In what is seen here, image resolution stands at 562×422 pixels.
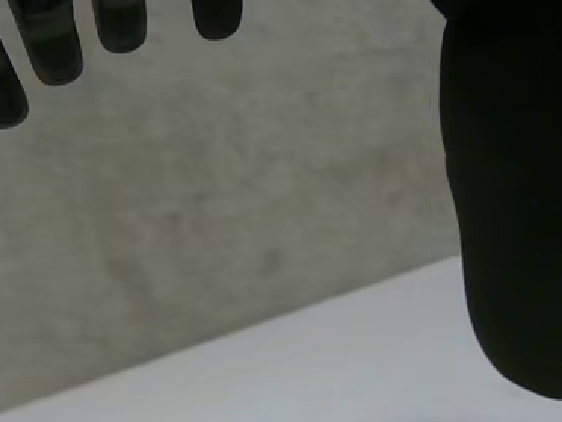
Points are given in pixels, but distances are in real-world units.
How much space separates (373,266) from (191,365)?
0.302 metres

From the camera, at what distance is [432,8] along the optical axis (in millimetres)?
852

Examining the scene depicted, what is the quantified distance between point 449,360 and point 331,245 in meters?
0.243

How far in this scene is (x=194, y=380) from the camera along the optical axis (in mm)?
588

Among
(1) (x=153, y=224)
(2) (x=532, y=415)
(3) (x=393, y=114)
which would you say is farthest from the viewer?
(3) (x=393, y=114)

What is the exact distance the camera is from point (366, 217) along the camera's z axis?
2.634 ft

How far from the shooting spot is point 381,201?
2.669 feet

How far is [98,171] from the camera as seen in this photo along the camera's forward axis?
2.056 ft

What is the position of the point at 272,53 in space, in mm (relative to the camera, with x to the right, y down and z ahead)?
(-11, -186, 729)

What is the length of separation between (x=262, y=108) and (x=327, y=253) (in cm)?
20.1

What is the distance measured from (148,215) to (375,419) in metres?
0.327

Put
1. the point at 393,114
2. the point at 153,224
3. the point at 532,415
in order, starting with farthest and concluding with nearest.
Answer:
the point at 393,114 → the point at 153,224 → the point at 532,415

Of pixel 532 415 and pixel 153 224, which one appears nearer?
pixel 532 415

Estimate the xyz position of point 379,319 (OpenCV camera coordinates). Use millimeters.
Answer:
(115, 128, 695)

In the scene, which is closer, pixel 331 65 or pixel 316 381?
pixel 316 381

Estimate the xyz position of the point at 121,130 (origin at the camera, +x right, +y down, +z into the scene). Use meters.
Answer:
(-0.172, -0.086, 0.639)

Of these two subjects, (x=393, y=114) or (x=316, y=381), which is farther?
(x=393, y=114)

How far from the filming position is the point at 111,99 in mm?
633

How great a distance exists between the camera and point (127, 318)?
0.643 metres

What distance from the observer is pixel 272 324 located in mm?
714

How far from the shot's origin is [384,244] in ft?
2.686

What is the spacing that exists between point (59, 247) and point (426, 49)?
55.6 centimetres

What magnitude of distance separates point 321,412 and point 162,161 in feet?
1.061
